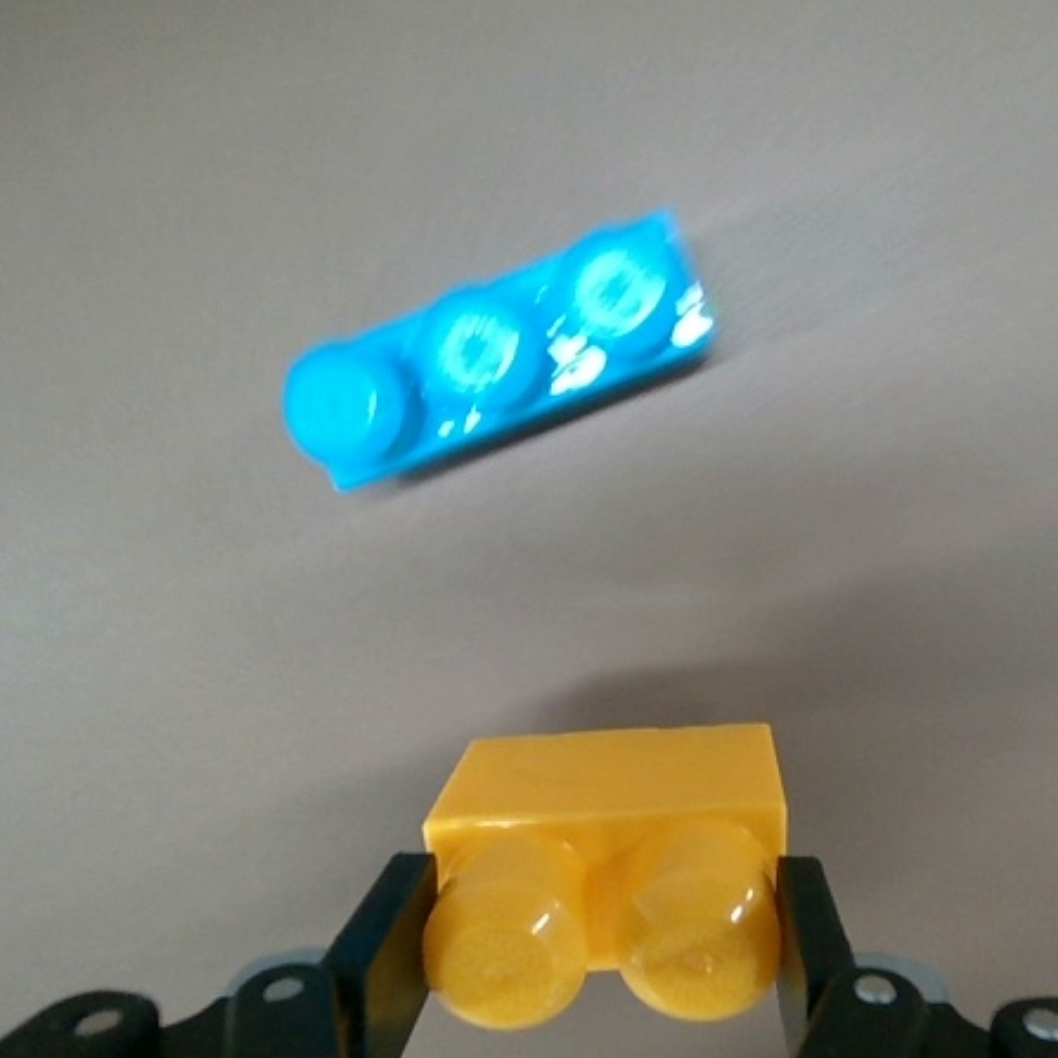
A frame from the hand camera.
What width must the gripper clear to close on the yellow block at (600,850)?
53 mm.
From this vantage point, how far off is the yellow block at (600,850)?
153 mm.
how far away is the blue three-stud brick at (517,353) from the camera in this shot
196 mm.
